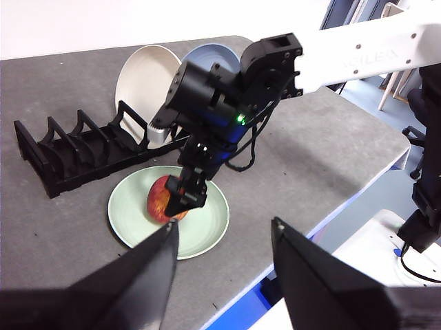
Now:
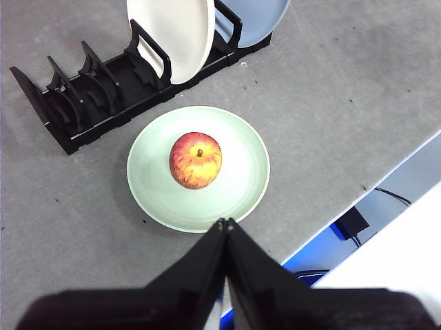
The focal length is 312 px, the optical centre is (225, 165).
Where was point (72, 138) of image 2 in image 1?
[57, 183]
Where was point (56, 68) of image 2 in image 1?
[54, 126]
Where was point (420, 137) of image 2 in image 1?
[337, 201]
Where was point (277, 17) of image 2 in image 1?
hidden
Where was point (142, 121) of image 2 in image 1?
[120, 176]
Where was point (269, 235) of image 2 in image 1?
[230, 267]
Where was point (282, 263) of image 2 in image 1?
[242, 290]
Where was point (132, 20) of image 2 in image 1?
[120, 101]
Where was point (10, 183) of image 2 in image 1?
out of view
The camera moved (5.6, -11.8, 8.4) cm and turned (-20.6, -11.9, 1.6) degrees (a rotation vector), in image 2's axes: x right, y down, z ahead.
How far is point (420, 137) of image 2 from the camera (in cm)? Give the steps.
In image 1: (337, 201)
Lens distortion: small
Corrected for the turn = (337, 201) rotated by (20.6, 11.9, -1.6) degrees = (422, 80)
Disparity in y = 80 - 137 = -57 px
Pixels from centre = 80 - 165 = -85 px
Depth = (focal length × move down - pixels from centre × move ahead) / disparity = (312 × (-11.8) - (-85) × 8.4) / (-57) = (-3681.6 - (-714)) / (-57) = -2967.6 / (-57) = 52.1 cm
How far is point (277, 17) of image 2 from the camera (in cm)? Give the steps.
In image 1: hidden, so can't triangulate
Estimated depth ≈ 49.4 cm
